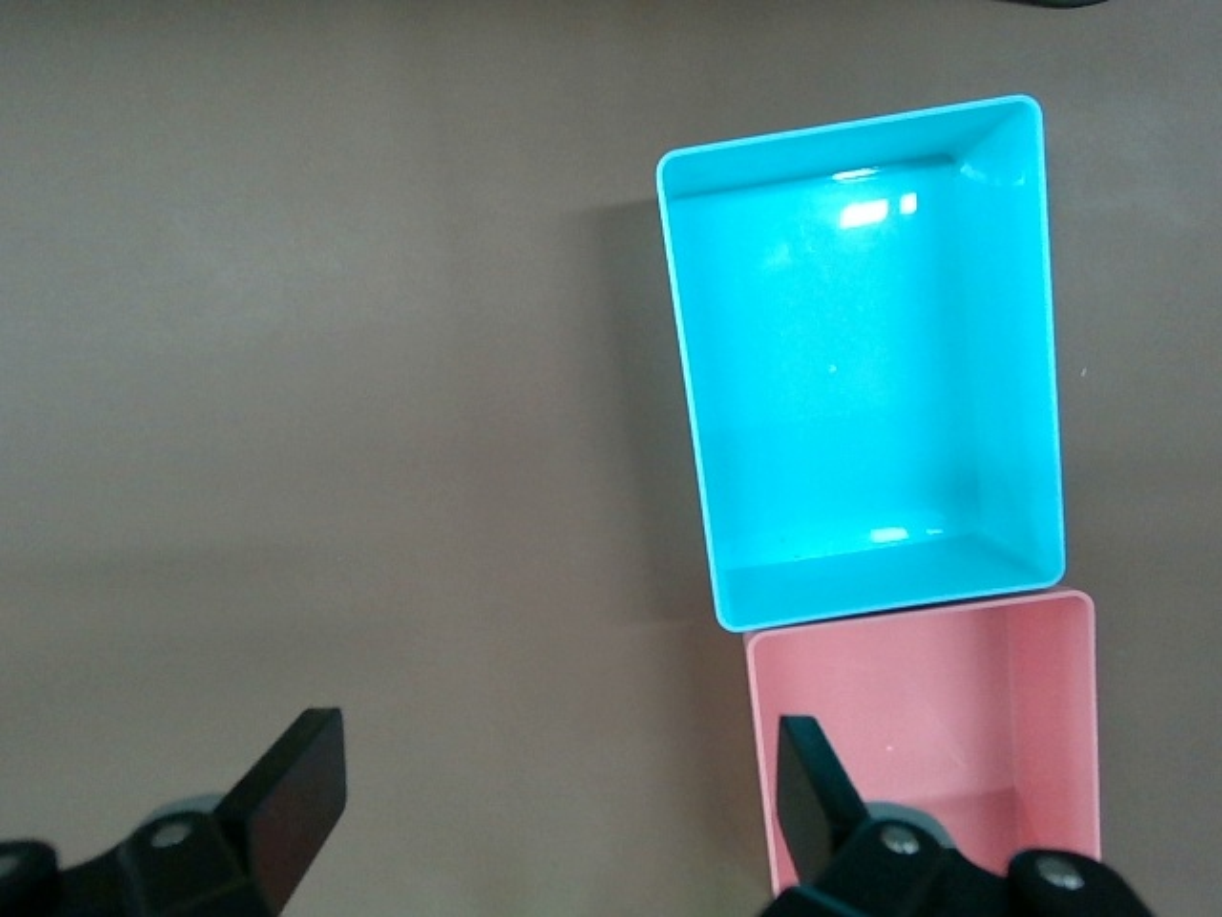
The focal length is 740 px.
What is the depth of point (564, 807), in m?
0.636
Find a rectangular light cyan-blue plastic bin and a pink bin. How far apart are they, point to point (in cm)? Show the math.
Rectangular light cyan-blue plastic bin: at (863, 277), depth ≈ 56.4 cm
Pink bin: at (957, 707), depth ≈ 61.0 cm
Gap across the image ≈ 35.8 cm
Depth gap = 61.0 - 56.4 = 4.6 cm
Distance = √(gap across the image² + depth gap²) = √(35.8² + 4.6²) = 36.1 cm
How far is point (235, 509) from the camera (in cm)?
59.8
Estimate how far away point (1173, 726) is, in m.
0.616
